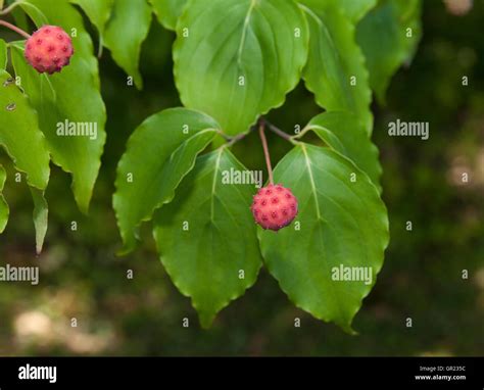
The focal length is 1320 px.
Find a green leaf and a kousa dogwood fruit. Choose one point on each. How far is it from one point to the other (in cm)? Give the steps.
Green leaf: at (327, 235), depth: about 58.7 cm
Kousa dogwood fruit: at (49, 49), depth: about 53.7 cm
Difference across the image: about 14.0 cm
Depth difference = 58.7 - 53.7 = 5.0 cm
Distance = sqrt(difference across the image^2 + depth difference^2) = sqrt(14.0^2 + 5.0^2) = 14.9 cm
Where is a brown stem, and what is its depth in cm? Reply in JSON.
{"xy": [265, 149], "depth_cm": 58.4}
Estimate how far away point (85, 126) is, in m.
0.573
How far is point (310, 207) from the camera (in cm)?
59.3
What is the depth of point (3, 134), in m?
0.538
